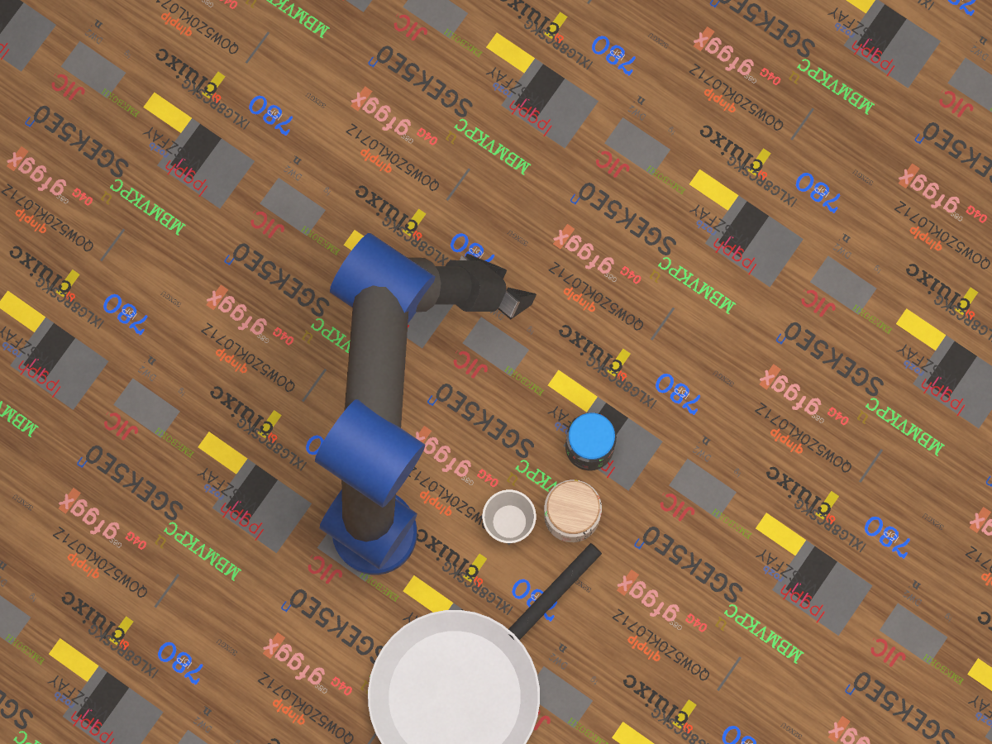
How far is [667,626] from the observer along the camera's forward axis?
372.2 centimetres

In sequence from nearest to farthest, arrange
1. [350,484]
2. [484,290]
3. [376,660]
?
[350,484] < [484,290] < [376,660]

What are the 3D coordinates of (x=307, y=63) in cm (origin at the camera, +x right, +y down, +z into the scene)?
(-27.7, -45.2, 385.6)

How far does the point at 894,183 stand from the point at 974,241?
0.142m

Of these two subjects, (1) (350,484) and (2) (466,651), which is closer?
(1) (350,484)

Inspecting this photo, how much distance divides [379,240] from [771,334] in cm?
73.5

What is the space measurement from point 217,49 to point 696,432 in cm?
89.8

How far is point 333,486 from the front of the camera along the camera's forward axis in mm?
3758

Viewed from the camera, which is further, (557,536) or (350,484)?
(557,536)

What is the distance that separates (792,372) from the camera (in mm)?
3777

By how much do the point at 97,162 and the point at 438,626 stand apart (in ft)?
2.756

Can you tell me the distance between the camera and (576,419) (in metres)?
3.645

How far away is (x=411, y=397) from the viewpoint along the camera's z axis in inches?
148.70

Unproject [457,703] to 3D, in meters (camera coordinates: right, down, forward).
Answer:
(-0.054, 0.466, 3.704)

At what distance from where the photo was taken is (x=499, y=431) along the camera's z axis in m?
3.768

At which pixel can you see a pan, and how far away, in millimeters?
(463, 675), 3710 millimeters

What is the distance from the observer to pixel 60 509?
375.7 cm

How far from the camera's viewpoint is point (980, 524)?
3740 millimetres
